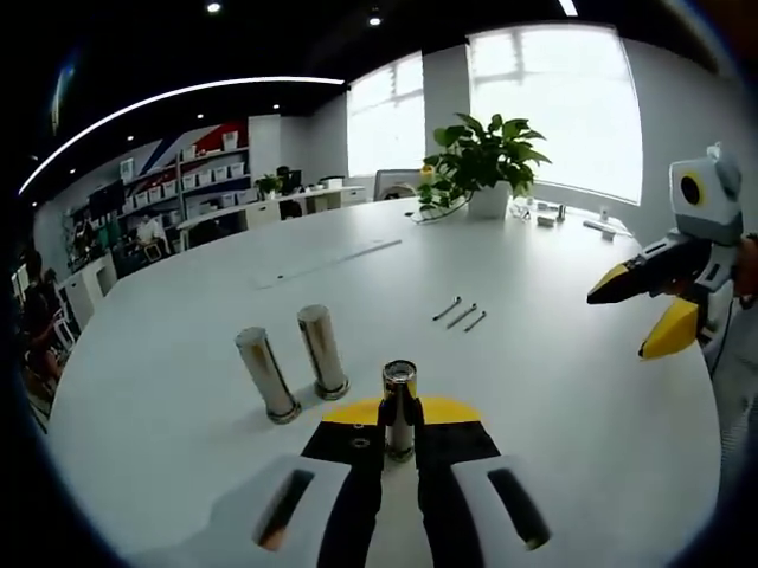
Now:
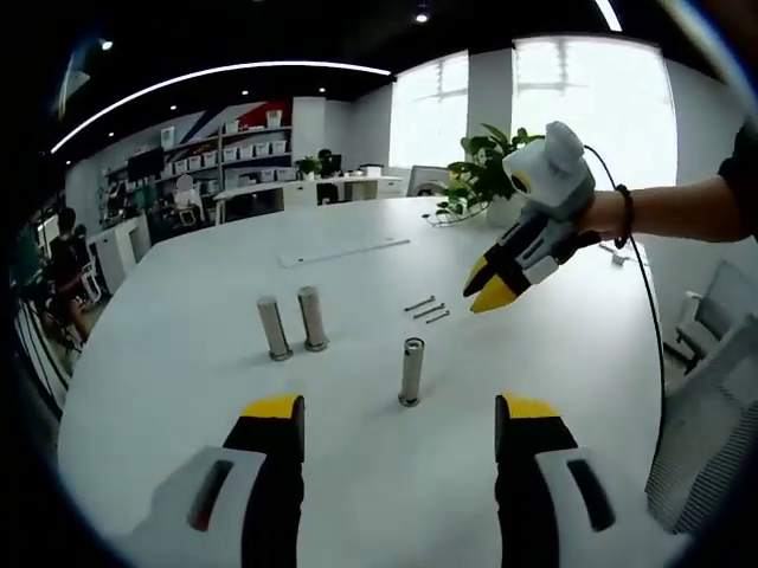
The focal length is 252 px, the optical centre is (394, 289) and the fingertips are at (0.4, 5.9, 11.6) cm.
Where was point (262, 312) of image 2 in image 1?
[245, 355]
